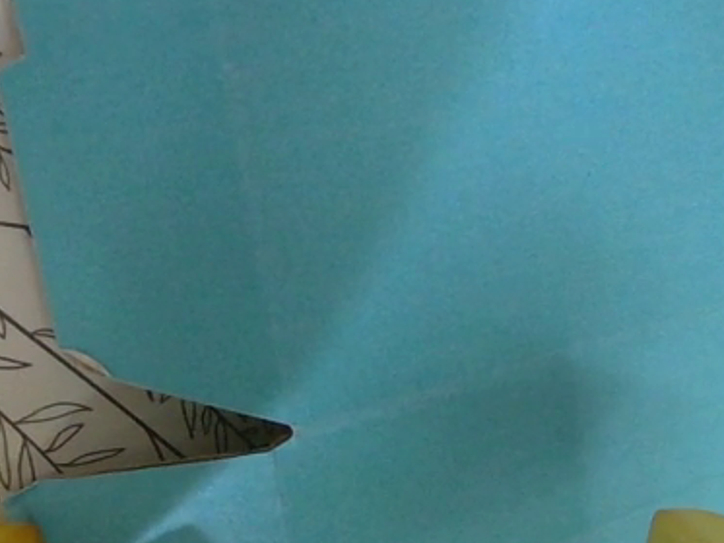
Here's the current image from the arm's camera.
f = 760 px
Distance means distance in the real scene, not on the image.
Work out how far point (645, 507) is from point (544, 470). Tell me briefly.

Straight line: 2.0 cm.

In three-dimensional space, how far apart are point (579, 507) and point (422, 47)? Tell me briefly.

Best guess: 7.1 cm.

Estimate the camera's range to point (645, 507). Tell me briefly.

11.9 cm.

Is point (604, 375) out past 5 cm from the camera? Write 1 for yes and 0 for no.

1

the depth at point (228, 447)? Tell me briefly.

About 10.0 cm from the camera.

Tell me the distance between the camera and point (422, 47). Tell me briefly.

9.9 cm, roughly.

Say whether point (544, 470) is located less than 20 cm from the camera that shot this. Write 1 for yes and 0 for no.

1

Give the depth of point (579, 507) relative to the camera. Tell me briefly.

It's roughly 11.5 cm from the lens.

